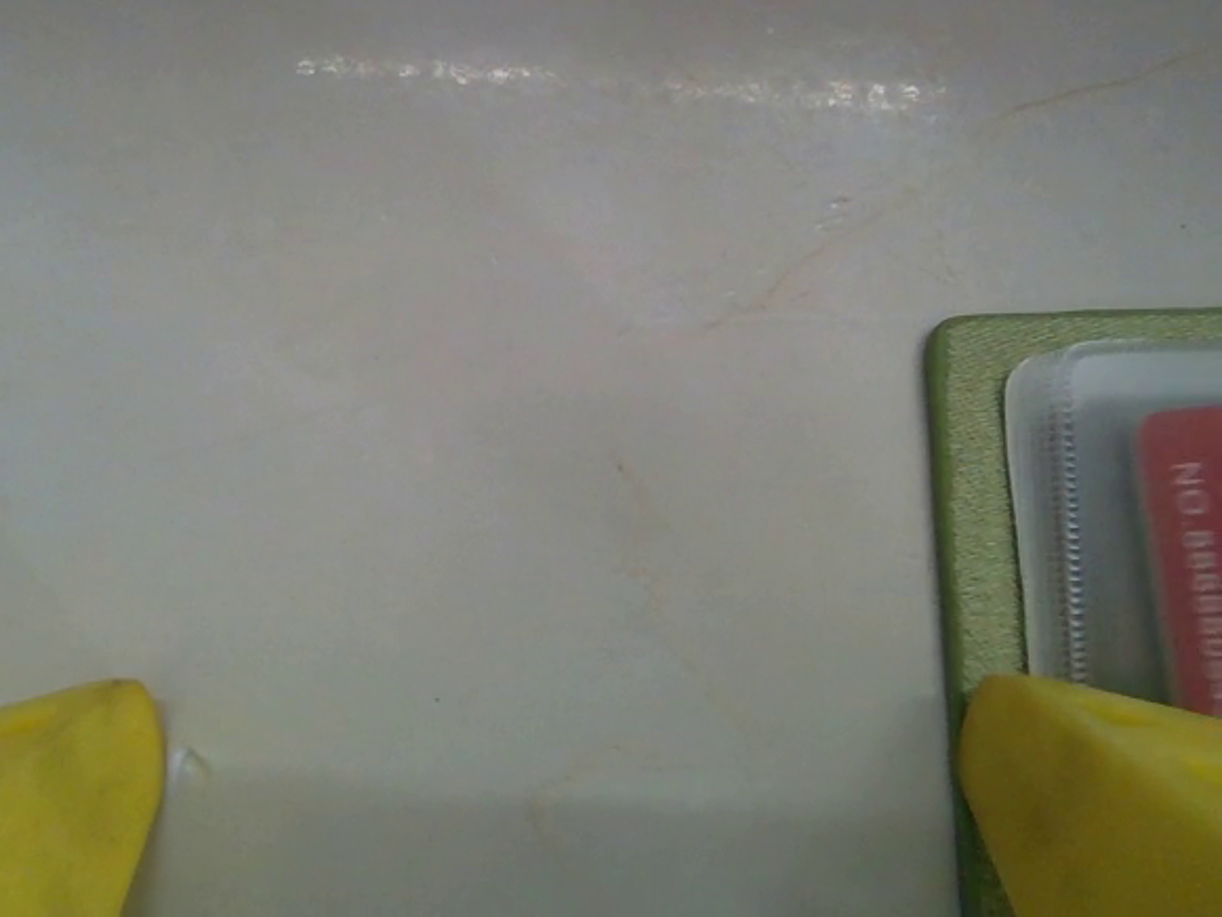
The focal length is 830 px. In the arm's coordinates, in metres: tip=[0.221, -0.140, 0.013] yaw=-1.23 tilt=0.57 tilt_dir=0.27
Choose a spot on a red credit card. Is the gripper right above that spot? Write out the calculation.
Red credit card: at (1183, 438)
Spot straight below the gripper: (563, 713)
Gap right in the picture ≈ 0.068 m
Gap up in the picture ≈ 0.029 m
Picture right, in the arm's axes = (cos(yaw), sin(yaw)) = (cos(-1.23), sin(-1.23)) = (0.334, -0.942)
Picture up, in the arm's axes = (-sin(yaw), cos(yaw)) = (0.942, 0.334)
Move = gap right × picture right + gap up × picture up = 0.068 × (0.334, -0.942) + 0.029 × (0.942, 0.334) = (0.050, -0.054) m
Target = tip + move = (0.221, -0.140) + (0.050, -0.054) = (0.271, -0.194) m
Length of the move = √(0.050² + (-0.054)²) = 0.074 m
Lined up (within 0.02 m)? 0.074 ≥ 0.02, so no
